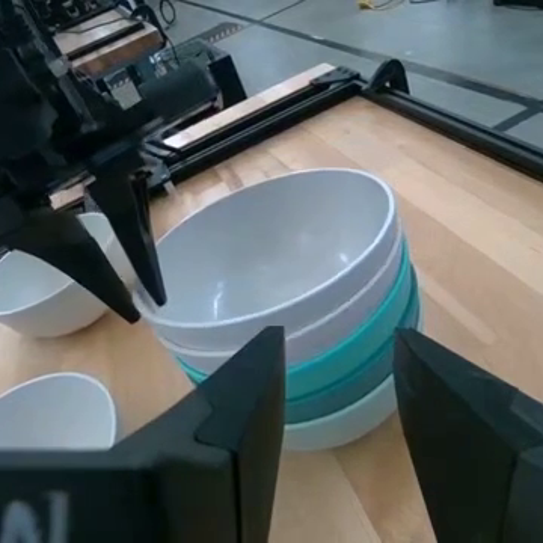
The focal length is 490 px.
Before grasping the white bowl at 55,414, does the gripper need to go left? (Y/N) Y
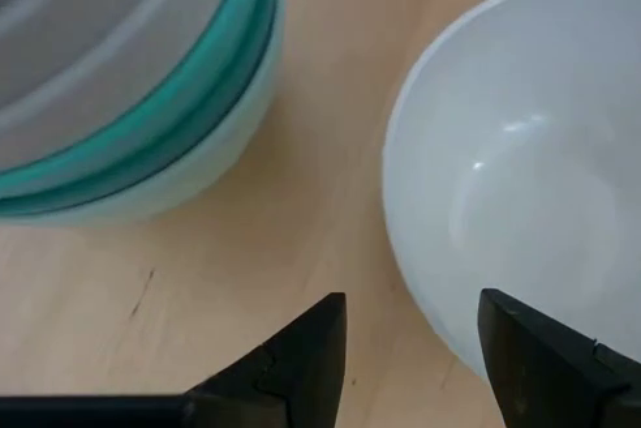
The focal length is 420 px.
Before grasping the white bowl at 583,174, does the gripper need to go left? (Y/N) N
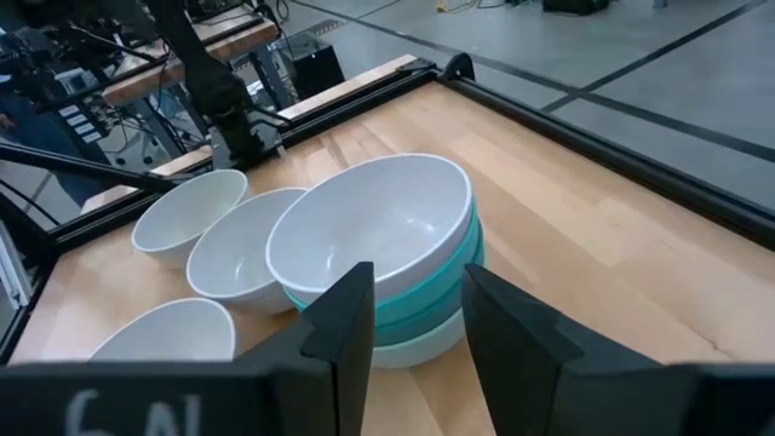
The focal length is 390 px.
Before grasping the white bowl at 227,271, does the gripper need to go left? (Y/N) Y
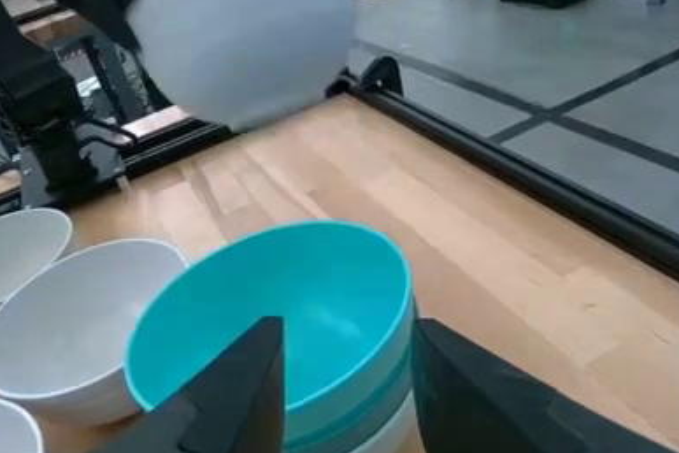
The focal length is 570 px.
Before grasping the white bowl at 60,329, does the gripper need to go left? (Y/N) Y
